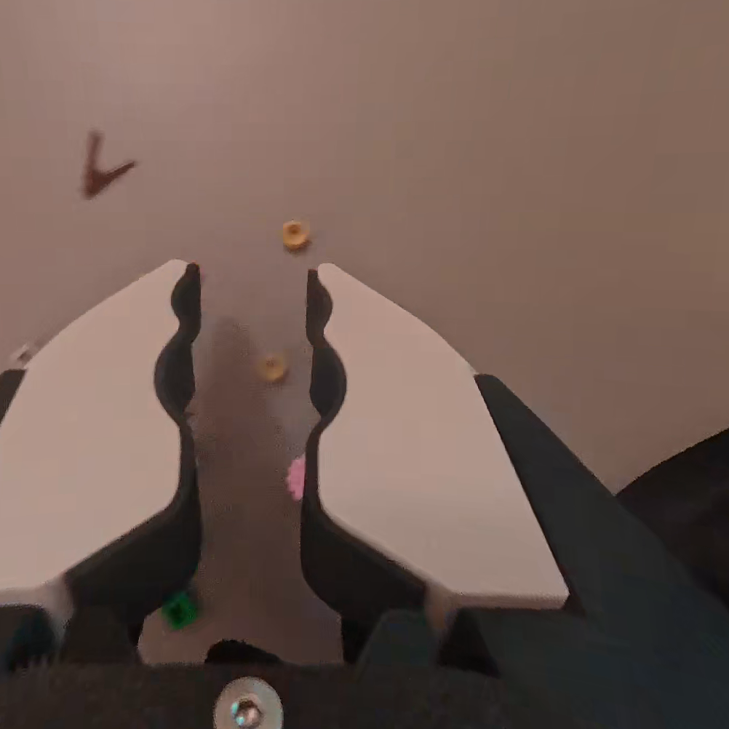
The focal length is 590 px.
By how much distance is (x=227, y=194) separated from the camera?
0.161m

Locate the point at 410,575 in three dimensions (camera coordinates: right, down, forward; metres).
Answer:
(0.004, 0.022, 0.069)

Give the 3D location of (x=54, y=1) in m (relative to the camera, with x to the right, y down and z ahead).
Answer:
(-0.090, -0.106, 0.147)

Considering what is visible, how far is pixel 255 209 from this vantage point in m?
0.162

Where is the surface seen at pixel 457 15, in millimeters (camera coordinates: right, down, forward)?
(25, -99, 163)

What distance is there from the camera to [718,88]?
0.573ft

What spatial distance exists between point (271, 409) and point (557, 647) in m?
0.115

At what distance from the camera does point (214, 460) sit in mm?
170

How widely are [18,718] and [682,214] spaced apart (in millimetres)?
188

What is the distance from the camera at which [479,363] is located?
0.176m

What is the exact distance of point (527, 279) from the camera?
175 millimetres

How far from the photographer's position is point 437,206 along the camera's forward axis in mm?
169

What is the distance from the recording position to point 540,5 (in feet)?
0.543

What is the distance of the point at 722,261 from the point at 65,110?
19.0 cm

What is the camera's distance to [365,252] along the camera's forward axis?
0.168 meters
